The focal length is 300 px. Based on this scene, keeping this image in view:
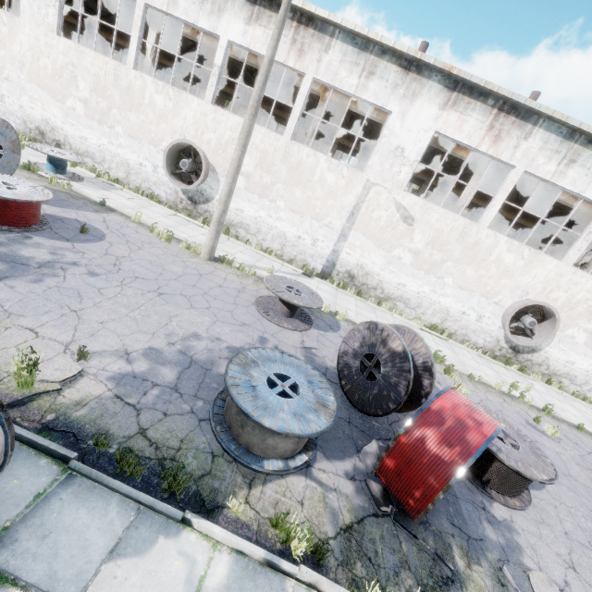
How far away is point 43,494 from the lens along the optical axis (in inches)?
129

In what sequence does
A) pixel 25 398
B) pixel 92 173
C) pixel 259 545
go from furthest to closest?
pixel 92 173 → pixel 25 398 → pixel 259 545

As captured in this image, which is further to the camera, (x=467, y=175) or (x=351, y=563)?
(x=467, y=175)

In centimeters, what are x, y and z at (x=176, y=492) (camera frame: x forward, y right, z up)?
(381, -154, -253)

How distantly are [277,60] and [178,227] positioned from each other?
8.42m

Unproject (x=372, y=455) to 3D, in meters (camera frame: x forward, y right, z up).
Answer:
(5.71, 1.47, -3.08)

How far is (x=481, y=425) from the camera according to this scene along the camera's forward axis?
4312 millimetres

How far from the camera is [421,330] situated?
14.4 meters

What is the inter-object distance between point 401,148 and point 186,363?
12594 millimetres

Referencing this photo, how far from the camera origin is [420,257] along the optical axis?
46.8 feet

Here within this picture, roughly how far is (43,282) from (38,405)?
350 cm

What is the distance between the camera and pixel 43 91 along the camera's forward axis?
1501cm

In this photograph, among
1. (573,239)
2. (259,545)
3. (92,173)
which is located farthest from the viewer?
(573,239)

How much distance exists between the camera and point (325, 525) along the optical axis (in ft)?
13.8

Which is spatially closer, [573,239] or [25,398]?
[25,398]

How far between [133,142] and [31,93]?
232 inches

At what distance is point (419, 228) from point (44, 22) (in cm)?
2020

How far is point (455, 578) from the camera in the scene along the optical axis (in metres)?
4.29

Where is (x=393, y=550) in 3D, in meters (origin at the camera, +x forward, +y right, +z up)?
(4.29, 1.41, -3.69)

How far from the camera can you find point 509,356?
14945mm

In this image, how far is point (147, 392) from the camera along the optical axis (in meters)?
4.99

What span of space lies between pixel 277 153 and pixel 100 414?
1298 centimetres

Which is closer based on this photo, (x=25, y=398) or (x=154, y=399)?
(x=25, y=398)
